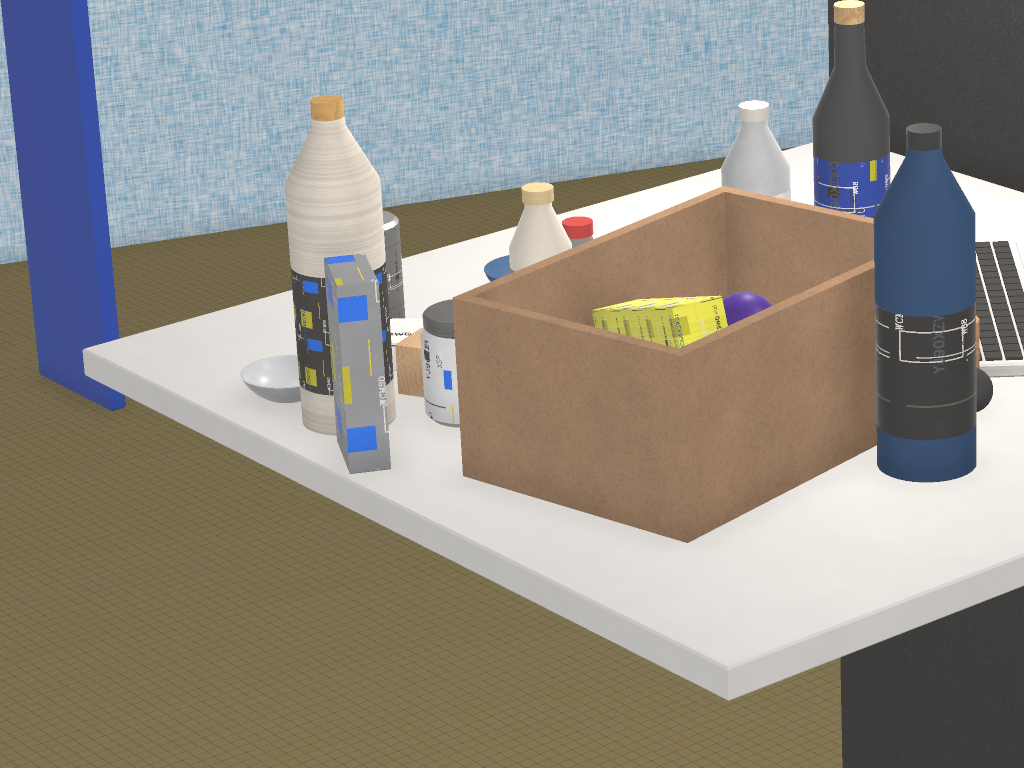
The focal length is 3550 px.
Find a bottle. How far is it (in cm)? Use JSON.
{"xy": [925, 318], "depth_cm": 306.0}
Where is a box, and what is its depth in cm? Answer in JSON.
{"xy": [664, 319], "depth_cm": 307.0}
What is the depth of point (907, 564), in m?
2.953
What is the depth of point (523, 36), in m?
6.882
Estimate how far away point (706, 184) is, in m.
3.944
